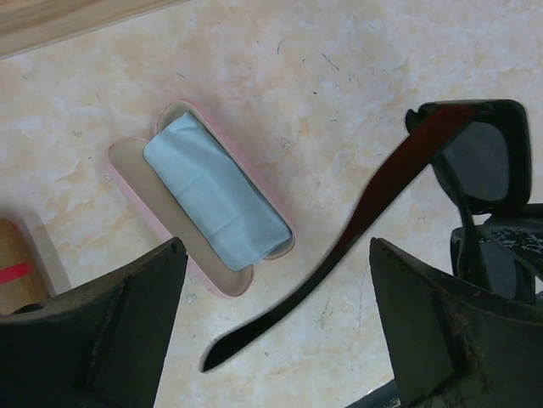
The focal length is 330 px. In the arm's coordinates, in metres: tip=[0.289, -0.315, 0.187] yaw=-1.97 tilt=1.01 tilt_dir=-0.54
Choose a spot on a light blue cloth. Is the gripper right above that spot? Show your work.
Light blue cloth: pixel (242, 227)
Spot straight below the gripper: (242, 246)
Gap right in the image ≈ -0.001 m
Gap up in the image ≈ 0.017 m
Image right, in the arm's axes = (cos(yaw), sin(yaw)) = (cos(-1.97), sin(-1.97)) = (-0.389, -0.921)
Image up, in the arm's axes = (-sin(yaw), cos(yaw)) = (0.921, -0.389)
Move = gap right × image right + gap up × image up = -0.001 × (-0.389, -0.921) + 0.017 × (0.921, -0.389) = (0.016, -0.006) m
Target = tip + move = (0.289, -0.315) + (0.016, -0.006) = (0.305, -0.321) m
Length of the move = √(0.016² + (-0.006)²) = 0.017 m
Lined up (within 0.02 m)? 0.017 < 0.02, so yes
